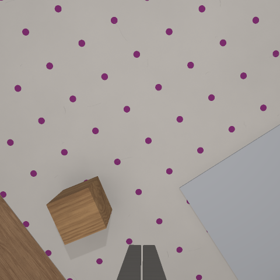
Between the spot at 213,266 and the cube at 81,210, which is further from where the shot was taken? The spot at 213,266 is farther.
Is the spot at 224,13 less than 300 millimeters away from where the picture was taken? Yes
Give me the depth of the spot at 33,198. Roughly 208 millimeters from the viewpoint.
What's the depth to the spot at 88,264? Roughly 214 millimeters from the viewpoint.
